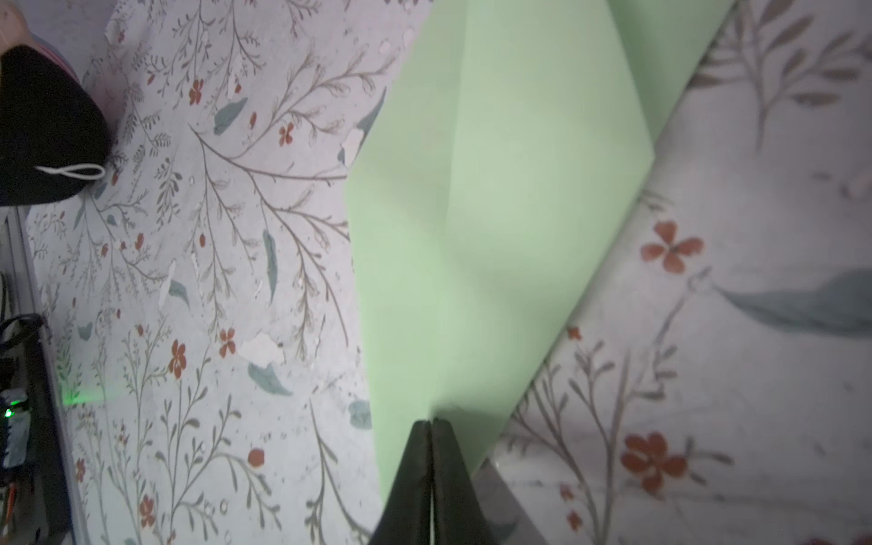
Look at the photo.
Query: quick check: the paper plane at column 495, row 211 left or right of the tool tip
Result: Right, no doubt.
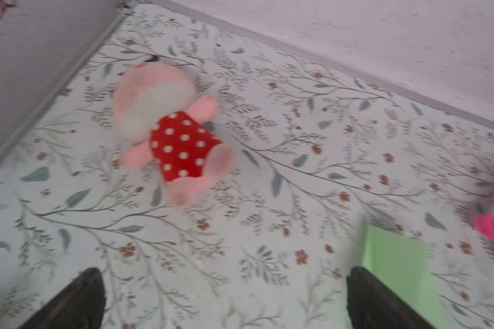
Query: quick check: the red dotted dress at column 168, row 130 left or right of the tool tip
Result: Left, no doubt.
